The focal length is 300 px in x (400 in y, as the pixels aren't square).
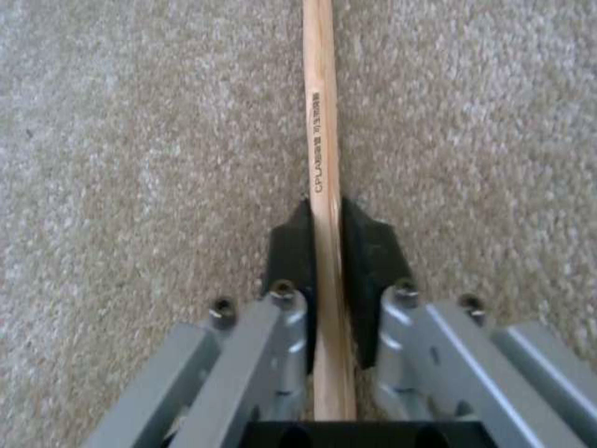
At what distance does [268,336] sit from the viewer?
2.70 inches

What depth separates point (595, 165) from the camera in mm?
104

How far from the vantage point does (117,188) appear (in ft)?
0.464

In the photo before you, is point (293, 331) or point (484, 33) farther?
point (484, 33)

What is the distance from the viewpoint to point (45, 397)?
121 mm

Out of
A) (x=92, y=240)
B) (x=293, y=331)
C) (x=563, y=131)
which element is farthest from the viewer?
(x=92, y=240)

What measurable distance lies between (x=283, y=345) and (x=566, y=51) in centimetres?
13.7

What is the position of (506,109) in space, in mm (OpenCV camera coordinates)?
(81, -33, 116)

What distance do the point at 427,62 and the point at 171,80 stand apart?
0.123 meters

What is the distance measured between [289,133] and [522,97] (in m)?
0.093

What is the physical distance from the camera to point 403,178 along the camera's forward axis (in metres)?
0.117

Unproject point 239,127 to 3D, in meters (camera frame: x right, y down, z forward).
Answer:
(-0.027, -0.033, 0.137)

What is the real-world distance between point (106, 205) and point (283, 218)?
0.087 meters

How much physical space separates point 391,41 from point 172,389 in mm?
132

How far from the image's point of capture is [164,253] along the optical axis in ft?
0.418

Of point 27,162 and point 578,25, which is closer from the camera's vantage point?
point 578,25

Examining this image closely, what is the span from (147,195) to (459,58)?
0.473ft

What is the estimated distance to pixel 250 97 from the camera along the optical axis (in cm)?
14.1

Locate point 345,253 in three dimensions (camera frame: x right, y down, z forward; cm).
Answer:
(1.7, 0.8, 10.9)

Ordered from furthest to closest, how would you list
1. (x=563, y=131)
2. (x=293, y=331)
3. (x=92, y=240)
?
(x=92, y=240) > (x=563, y=131) > (x=293, y=331)

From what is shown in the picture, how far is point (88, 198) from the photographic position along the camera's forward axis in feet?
0.471

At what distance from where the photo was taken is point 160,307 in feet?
0.398
